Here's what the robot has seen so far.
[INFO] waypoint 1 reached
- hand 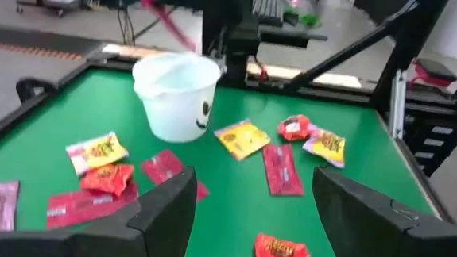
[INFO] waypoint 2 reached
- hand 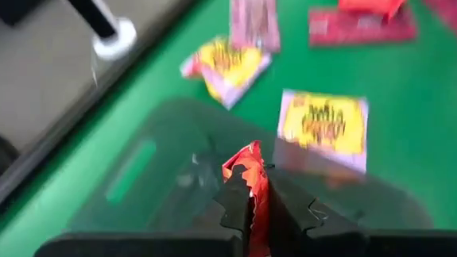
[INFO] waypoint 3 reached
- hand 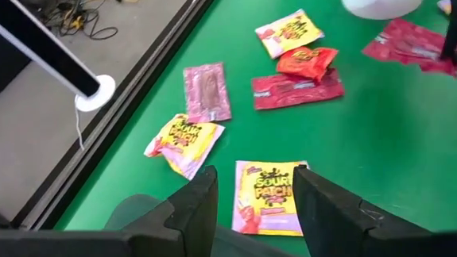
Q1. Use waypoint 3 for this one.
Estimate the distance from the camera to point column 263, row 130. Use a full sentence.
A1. Seen from the camera, point column 263, row 130 lies at a depth of 32.2 cm.

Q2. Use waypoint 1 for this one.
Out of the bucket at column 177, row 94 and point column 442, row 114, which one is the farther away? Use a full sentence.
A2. Comparing how far the bucket at column 177, row 94 and point column 442, row 114 are from the camera, the farther is point column 442, row 114.

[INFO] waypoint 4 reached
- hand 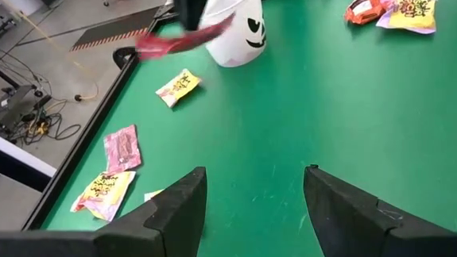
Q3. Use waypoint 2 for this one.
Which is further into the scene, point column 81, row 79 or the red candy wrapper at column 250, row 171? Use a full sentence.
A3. Of point column 81, row 79 and the red candy wrapper at column 250, row 171, the one sitting further away is point column 81, row 79.

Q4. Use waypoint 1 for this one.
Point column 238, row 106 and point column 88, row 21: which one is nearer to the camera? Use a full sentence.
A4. The nearer to the camera, of point column 238, row 106 and point column 88, row 21, is point column 238, row 106.

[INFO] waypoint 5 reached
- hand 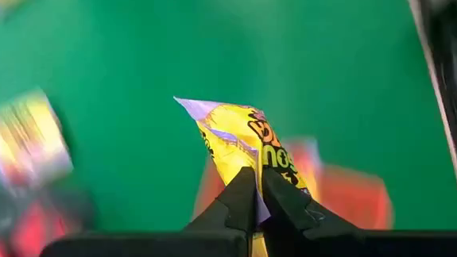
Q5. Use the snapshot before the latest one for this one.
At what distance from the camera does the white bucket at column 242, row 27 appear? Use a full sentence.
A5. Seen from the camera, the white bucket at column 242, row 27 lies at a depth of 42.4 cm.

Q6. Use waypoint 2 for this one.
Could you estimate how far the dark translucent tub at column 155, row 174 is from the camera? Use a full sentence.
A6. The dark translucent tub at column 155, row 174 has a depth from the camera of 26.8 cm.

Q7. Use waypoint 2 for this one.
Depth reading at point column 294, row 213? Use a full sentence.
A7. Along the camera's viewing axis, point column 294, row 213 is 6.5 cm out.

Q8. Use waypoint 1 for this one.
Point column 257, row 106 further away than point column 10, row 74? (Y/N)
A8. N

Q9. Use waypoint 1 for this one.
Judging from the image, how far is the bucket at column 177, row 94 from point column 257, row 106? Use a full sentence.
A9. The actual distance between the bucket at column 177, row 94 and point column 257, row 106 is close to 24.2 cm.

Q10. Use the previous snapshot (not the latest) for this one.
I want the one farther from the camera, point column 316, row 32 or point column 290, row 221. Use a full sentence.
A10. For point column 316, row 32 versus point column 290, row 221, the deeper object is point column 316, row 32.

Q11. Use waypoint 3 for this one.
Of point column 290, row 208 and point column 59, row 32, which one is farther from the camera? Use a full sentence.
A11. Between point column 59, row 32 and point column 290, row 208, the more distant from the lens is point column 59, row 32.

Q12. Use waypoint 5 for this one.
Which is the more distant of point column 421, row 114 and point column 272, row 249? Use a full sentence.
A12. Of point column 421, row 114 and point column 272, row 249, the one sitting further away is point column 421, row 114.

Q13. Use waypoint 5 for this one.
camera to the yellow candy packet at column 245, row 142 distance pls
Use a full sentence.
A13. Along the camera's viewing axis, the yellow candy packet at column 245, row 142 is 11.1 cm out.

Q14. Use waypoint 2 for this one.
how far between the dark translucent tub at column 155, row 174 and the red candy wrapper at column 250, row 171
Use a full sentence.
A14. As the crow flies, the dark translucent tub at column 155, row 174 to the red candy wrapper at column 250, row 171 is 19.3 cm.

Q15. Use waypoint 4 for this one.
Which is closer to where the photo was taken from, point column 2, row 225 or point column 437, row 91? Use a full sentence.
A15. Between point column 2, row 225 and point column 437, row 91, the one closer to the camera is point column 437, row 91.

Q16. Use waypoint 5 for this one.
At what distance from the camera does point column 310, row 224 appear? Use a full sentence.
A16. The camera sees point column 310, row 224 at a depth of 6.0 cm.

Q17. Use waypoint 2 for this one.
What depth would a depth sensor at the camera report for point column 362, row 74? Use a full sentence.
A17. As far as I can tell, point column 362, row 74 is 26.8 cm from the camera.

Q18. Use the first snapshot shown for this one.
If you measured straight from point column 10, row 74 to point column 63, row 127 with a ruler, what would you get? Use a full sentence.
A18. Taking depth into account, point column 10, row 74 and point column 63, row 127 are 242.8 cm apart.

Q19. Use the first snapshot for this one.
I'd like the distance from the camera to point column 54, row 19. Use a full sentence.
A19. From the lens, point column 54, row 19 is about 337.2 cm away.

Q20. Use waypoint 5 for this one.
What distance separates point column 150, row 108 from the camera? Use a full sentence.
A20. As far as I can tell, point column 150, row 108 is 30.1 cm from the camera.

